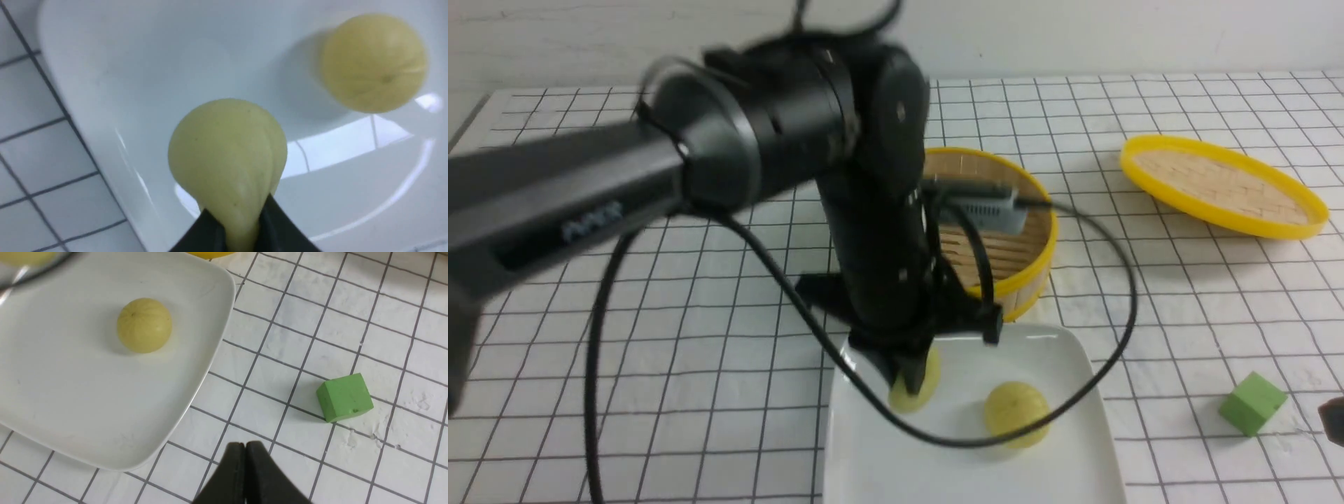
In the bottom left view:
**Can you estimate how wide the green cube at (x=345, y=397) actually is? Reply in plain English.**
I'd estimate 0.045 m.

